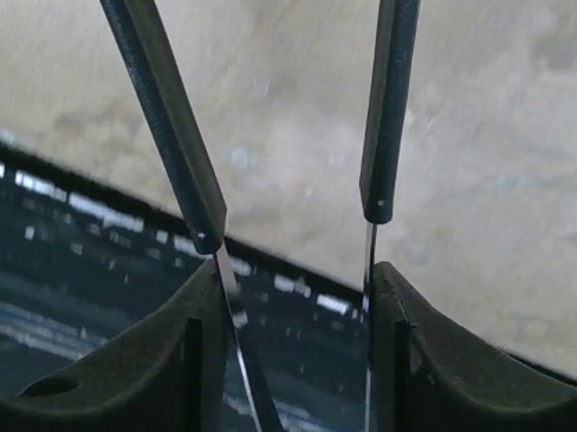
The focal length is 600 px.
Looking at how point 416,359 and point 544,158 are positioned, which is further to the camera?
point 544,158

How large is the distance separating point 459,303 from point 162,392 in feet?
0.54

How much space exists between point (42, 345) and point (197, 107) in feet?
0.39

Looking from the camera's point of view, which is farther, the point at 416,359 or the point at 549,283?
the point at 549,283

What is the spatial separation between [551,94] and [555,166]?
0.03 meters

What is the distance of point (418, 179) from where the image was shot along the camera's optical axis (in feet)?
0.63

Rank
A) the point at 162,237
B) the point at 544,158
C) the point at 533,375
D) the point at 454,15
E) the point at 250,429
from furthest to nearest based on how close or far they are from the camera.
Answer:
the point at 250,429 → the point at 162,237 → the point at 544,158 → the point at 454,15 → the point at 533,375

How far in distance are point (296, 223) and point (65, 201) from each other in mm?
78

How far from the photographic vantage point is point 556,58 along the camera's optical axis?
0.549 feet

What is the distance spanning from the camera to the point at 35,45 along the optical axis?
0.18 m

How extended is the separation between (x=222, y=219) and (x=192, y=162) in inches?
0.85

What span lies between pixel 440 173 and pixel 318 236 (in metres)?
0.05

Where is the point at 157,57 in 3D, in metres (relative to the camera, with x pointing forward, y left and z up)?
(0.119, 0.026, 0.031)

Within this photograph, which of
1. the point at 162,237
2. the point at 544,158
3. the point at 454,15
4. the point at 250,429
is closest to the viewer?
the point at 454,15

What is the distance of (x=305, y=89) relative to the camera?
0.18m

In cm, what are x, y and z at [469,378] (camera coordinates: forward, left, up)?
(7.7, -2.3, -2.1)

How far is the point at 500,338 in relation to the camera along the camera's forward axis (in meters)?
0.23

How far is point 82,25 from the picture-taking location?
173 mm

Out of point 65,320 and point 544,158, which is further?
point 65,320

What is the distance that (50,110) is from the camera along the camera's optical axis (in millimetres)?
189

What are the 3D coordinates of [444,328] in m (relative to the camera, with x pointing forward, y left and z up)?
(0.099, -0.026, -0.019)

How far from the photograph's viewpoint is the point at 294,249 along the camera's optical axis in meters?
0.21

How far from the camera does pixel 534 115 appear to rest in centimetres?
17.7
